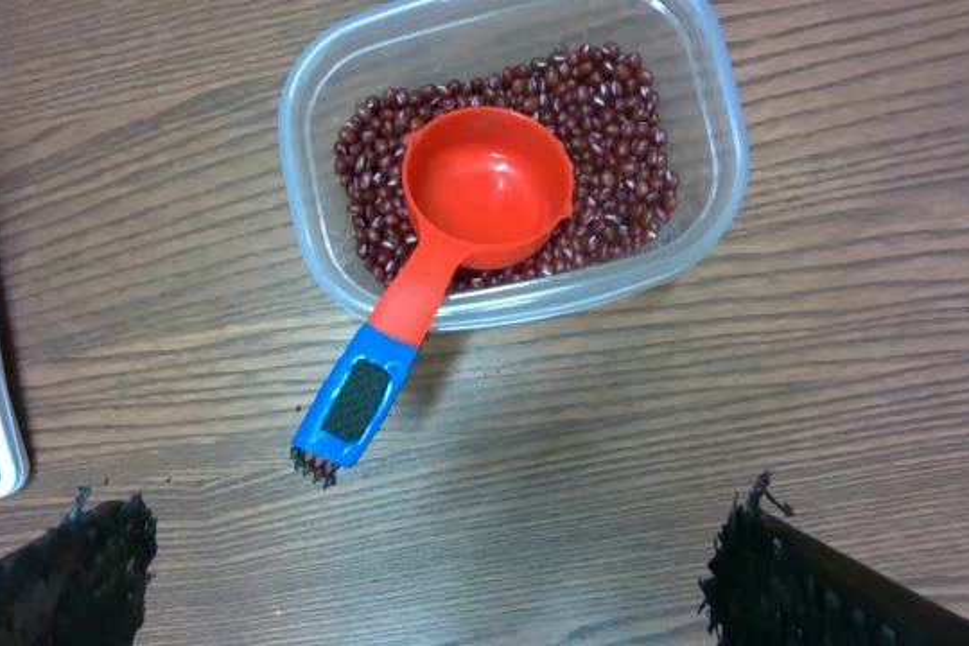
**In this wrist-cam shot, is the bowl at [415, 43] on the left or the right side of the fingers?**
left

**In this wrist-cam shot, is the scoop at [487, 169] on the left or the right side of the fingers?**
right

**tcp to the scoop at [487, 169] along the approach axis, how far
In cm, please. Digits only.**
17.3

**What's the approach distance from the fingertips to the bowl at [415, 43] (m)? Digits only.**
0.172

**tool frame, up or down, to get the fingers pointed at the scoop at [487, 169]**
up

